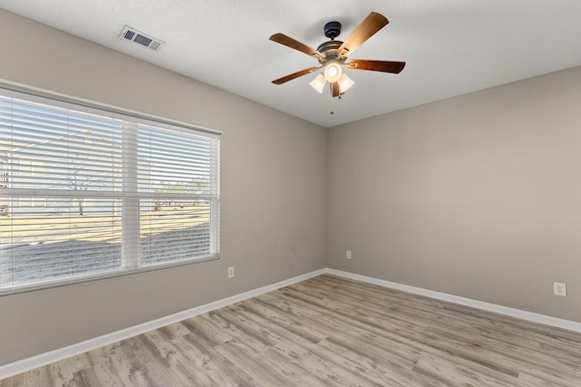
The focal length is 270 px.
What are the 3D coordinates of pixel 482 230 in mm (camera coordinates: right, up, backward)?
(2283, -444, -3198)

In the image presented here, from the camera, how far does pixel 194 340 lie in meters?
2.43

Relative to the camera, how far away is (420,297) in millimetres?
3529

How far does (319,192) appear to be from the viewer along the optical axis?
4708 millimetres

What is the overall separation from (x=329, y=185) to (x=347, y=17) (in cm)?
304

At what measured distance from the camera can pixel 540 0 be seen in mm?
1822

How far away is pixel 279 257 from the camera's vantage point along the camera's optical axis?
3.95 meters

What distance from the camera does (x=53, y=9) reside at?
6.43 feet

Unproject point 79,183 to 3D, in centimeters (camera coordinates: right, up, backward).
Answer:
(-178, 8, -226)

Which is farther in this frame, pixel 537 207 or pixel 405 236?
pixel 405 236

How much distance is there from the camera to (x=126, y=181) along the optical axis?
2535 millimetres

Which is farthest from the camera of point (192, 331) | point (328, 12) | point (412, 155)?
point (412, 155)

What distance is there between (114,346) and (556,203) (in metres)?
4.44

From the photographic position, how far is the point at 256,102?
3.68m

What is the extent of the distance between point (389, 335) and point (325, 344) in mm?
644

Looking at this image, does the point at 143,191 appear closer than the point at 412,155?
Yes

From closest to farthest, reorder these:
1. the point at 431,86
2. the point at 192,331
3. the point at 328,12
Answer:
the point at 328,12
the point at 192,331
the point at 431,86

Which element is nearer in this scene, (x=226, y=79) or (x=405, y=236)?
(x=226, y=79)

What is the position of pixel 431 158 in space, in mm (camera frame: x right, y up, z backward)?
(1894, 464, -3630)

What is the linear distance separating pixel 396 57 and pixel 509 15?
32.3 inches

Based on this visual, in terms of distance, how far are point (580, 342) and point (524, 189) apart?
1.49m

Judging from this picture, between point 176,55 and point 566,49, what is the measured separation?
3487mm

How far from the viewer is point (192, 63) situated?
2674 millimetres
